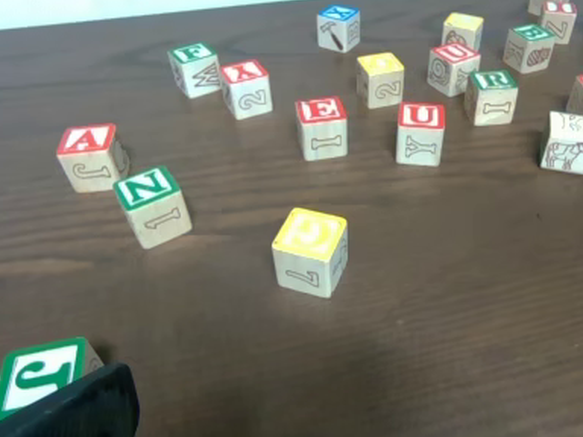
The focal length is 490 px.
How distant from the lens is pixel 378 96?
0.374 m

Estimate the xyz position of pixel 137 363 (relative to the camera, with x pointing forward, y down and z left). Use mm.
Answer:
(240, 67, 69)

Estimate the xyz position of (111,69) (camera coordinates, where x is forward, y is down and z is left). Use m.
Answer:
(0.456, -0.130, 0.153)

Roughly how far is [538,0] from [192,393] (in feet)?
1.641

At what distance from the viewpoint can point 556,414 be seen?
0.196 meters

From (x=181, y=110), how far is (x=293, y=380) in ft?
0.820

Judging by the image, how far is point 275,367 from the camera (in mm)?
230

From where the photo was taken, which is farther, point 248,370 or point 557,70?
point 557,70

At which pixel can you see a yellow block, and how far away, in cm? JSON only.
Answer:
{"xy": [310, 252], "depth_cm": 23.8}

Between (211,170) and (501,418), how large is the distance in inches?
9.11

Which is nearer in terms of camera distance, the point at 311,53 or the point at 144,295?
the point at 144,295

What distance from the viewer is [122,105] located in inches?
16.11

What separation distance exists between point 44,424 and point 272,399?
0.152 meters

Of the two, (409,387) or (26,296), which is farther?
(26,296)

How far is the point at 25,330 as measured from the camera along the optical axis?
261 mm

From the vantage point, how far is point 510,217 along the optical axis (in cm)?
28.2

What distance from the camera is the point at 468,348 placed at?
0.735 ft

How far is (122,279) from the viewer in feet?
0.912
